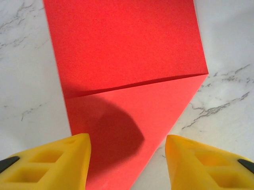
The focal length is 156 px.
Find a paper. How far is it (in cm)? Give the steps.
Position in the image: (123, 59)
Edge pixels: (64, 99), (207, 69)
Apparent size = sqrt((207 - 64)^2 + (99 - 69)^2) = 146 px
Physical size: about 10.8 cm
Depth = focal length * physical size / apparent size = 156 * 10.8 / 146 = 11.5 cm
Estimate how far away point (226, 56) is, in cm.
10.3
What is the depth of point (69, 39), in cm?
12.8
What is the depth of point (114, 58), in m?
0.12
